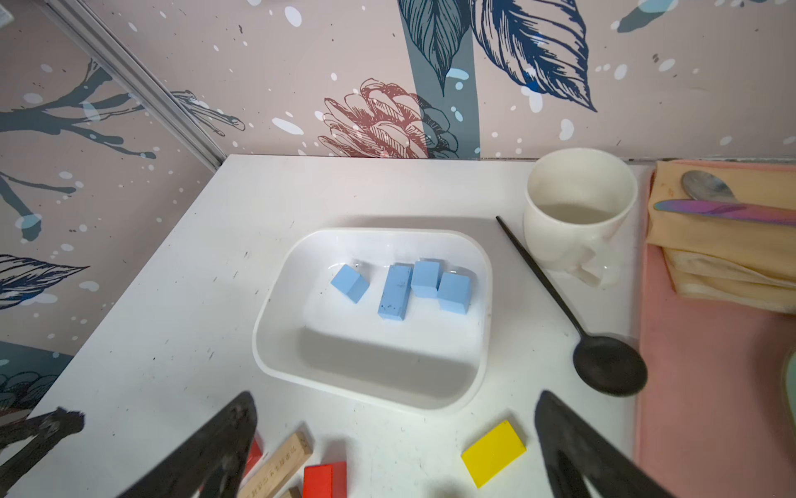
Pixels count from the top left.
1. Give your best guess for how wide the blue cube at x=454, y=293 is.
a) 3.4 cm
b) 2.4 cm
a
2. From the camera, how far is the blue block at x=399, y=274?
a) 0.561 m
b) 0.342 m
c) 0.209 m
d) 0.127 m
b
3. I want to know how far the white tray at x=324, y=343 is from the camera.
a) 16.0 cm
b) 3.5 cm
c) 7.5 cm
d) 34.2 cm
d
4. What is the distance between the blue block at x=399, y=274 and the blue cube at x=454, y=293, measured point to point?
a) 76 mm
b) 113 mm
a
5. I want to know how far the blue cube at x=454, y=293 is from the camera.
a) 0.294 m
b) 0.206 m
a
